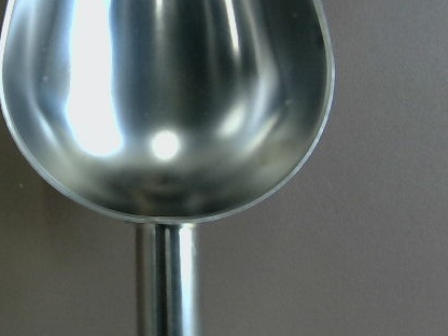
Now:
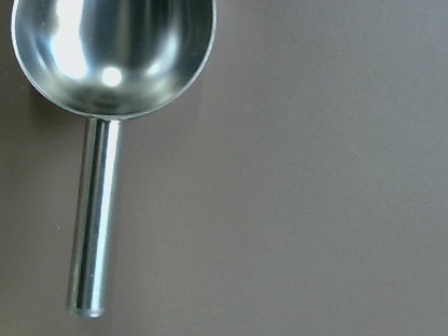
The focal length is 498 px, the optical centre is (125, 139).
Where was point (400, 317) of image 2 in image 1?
out of view
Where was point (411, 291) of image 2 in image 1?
out of view
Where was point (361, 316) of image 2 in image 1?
out of view
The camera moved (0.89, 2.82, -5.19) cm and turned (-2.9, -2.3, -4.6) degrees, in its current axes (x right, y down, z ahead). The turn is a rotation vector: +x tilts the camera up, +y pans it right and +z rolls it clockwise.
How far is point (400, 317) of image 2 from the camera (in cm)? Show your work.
In image 1: out of view, so can't triangulate
Estimated depth ≈ 26.0 cm
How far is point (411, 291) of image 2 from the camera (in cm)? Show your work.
In image 1: out of view, so can't triangulate
Estimated depth ≈ 25.9 cm
